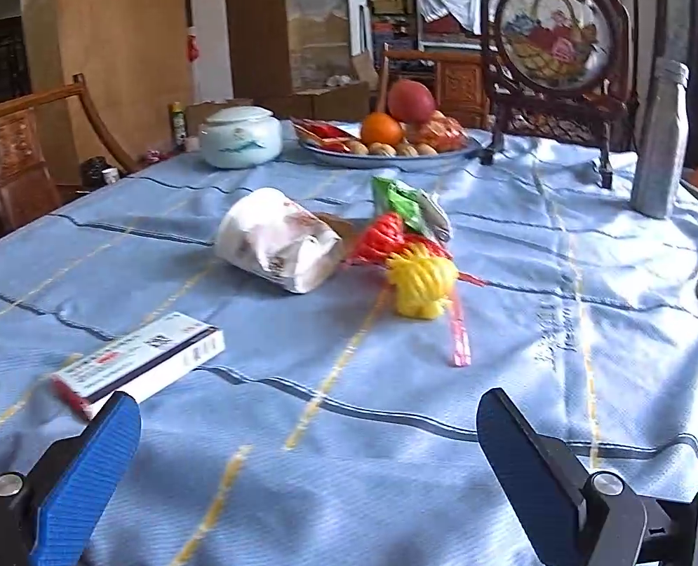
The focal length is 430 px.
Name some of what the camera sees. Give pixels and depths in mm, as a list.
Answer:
- green wrapper [402, 201]: 358 mm
- framed screen [554, 43]: 564 mm
- white lidded jar [238, 137]: 614 mm
- blue tablecloth [377, 499]: 153 mm
- crumpled white paper bag [277, 239]: 341 mm
- grey bottle [659, 140]: 444 mm

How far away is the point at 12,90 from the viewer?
9.021 feet

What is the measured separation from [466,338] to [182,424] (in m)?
0.183

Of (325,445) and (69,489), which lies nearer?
(69,489)

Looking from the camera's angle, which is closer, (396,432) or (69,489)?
(69,489)

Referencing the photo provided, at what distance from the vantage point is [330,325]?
291 millimetres

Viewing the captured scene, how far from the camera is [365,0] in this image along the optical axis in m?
4.523

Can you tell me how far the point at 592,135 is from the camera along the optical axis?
1.971 feet

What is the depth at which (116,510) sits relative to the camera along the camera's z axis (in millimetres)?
146

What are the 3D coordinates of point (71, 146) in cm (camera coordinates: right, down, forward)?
(-139.1, -69.6, 177.4)

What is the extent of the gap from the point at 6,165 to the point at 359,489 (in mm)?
1070

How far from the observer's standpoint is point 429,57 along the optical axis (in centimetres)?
125.6

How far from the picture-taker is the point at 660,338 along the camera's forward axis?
26.2 centimetres

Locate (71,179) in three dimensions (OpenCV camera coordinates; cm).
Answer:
(-145.2, -54.7, 188.7)

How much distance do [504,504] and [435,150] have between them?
0.561 metres

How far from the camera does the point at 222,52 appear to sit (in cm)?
238.5

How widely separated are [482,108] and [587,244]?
40.89 inches

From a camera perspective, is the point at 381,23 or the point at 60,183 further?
the point at 381,23
